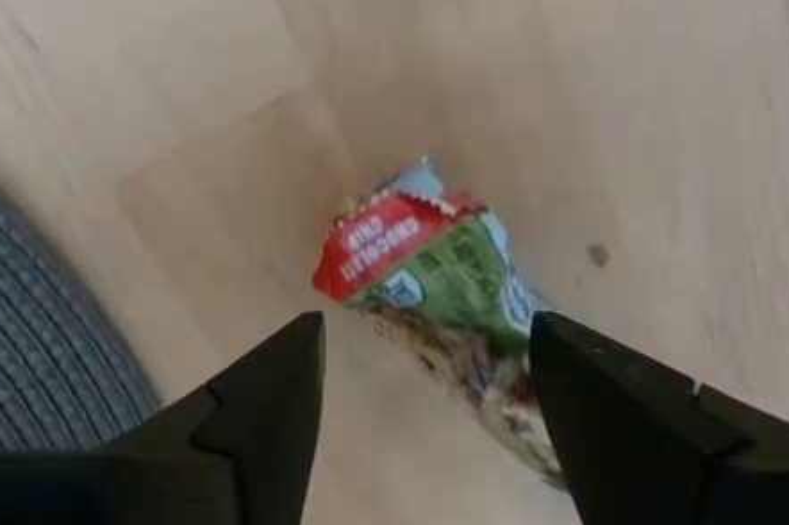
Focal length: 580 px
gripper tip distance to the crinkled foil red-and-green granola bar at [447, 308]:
0.6 cm
